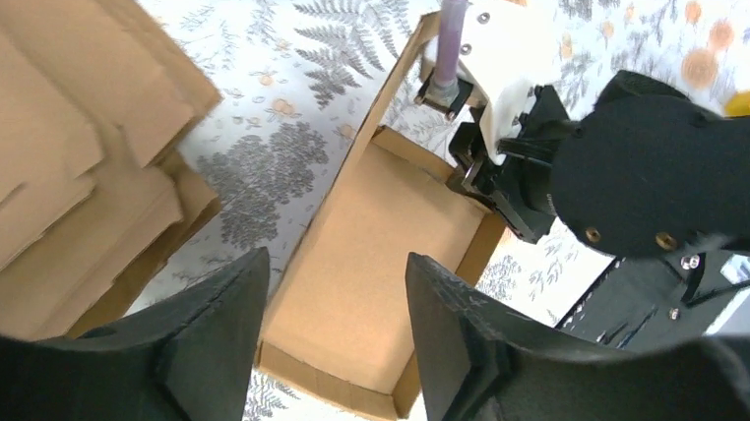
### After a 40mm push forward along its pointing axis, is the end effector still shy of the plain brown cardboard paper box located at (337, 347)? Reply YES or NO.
YES.

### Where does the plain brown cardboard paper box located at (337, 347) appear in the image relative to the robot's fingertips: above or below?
Below.

